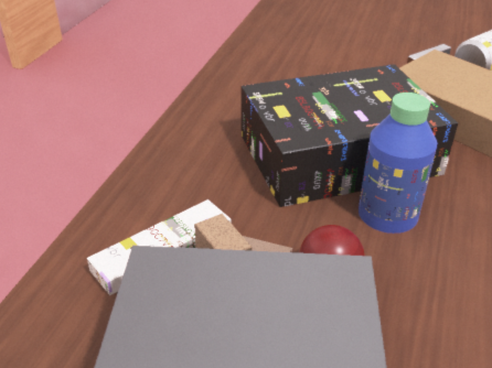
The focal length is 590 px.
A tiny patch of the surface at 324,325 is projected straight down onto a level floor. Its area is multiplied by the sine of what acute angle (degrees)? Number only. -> 90
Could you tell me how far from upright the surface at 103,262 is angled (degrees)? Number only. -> 90
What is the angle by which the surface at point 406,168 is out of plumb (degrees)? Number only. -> 0
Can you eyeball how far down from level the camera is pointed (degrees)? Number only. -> 38
